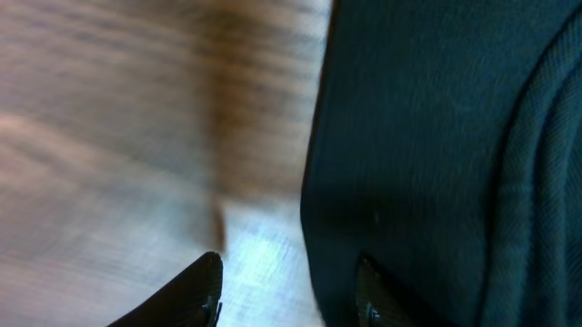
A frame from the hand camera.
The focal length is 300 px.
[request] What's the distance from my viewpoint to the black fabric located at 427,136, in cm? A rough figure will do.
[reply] That's 10 cm.
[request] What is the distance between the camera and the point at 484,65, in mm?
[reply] Roughly 92 mm from the viewpoint.
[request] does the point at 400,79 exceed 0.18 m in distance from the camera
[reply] no
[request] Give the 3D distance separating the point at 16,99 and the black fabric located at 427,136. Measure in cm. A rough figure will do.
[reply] About 12 cm, straight-line.
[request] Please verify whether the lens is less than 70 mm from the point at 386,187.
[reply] no
